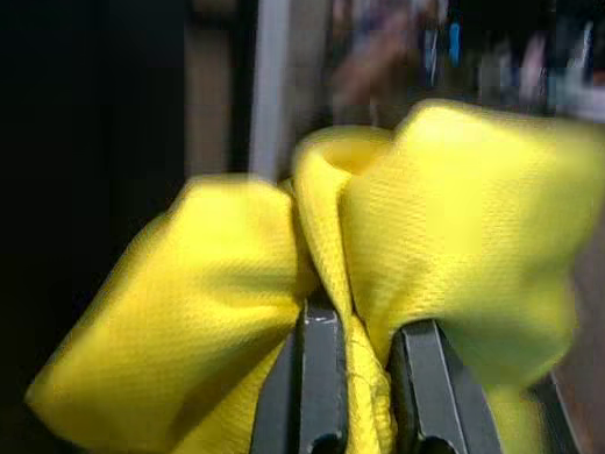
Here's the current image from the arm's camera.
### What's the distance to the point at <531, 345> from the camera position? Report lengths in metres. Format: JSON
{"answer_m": 0.10}

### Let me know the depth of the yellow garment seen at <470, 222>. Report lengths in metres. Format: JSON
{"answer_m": 0.09}

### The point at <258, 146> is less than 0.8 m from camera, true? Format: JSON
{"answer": false}

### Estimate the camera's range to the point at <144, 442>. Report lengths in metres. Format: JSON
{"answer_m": 0.10}

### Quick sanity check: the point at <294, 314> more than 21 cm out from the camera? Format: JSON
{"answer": false}

